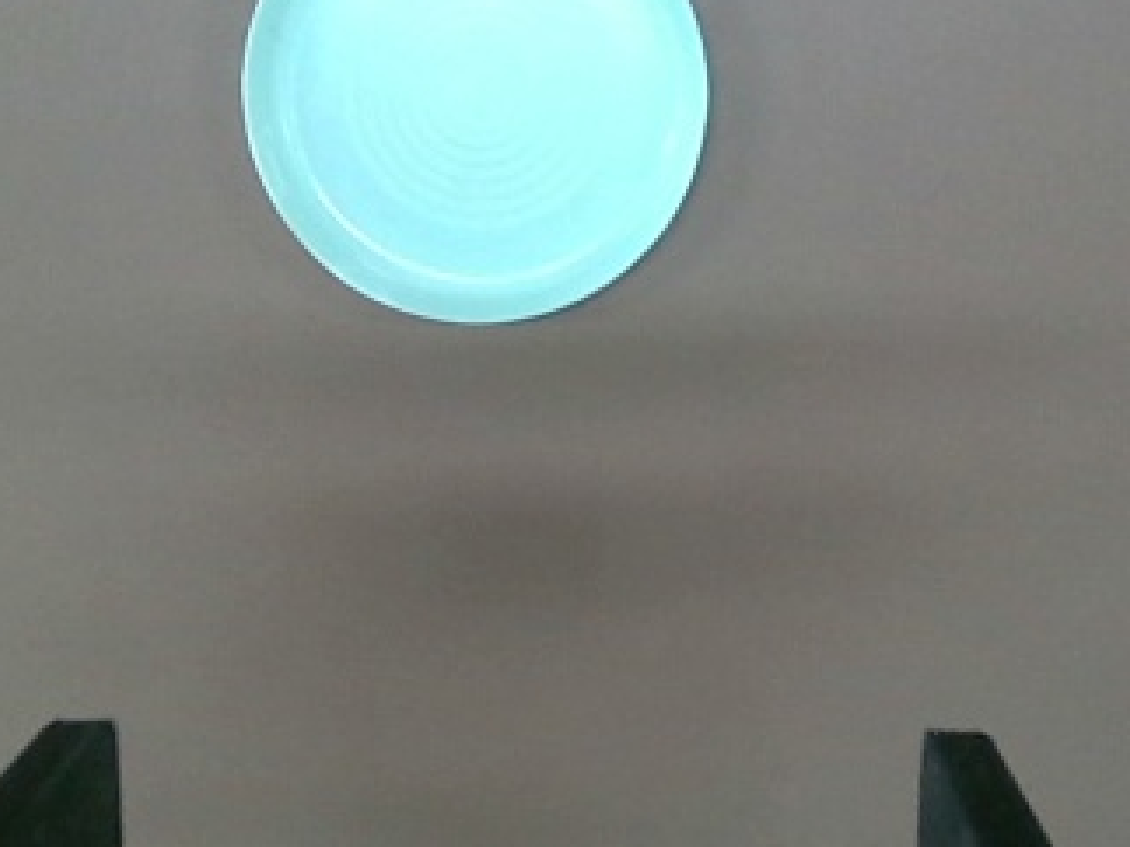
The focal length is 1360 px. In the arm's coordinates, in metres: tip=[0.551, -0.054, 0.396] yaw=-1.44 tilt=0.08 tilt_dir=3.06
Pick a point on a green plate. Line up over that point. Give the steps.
Green plate: at (474, 96)
Where the gripper would land: (600, 236)
Offset right in the image ≈ -0.049 m
Offset up in the image ≈ 0.058 m
Image right, in the arm's axes = (cos(yaw), sin(yaw)) = (cos(-1.44), sin(-1.44)) = (0.130, -0.991)
Image up, in the arm's axes = (-sin(yaw), cos(yaw)) = (0.991, 0.130)
Move = offset right × image right + offset up × image up = -0.049 × (0.130, -0.991) + 0.058 × (0.991, 0.130) = (0.051, 0.056) m
Goal = tip + move = (0.551, -0.054) + (0.051, 0.056) = (0.602, 0.002) m
Distance to move = √(0.051² + 0.056²) = 0.076 m
Lined up before moving (within 0.02 m)? 0.076 ≥ 0.02, so no
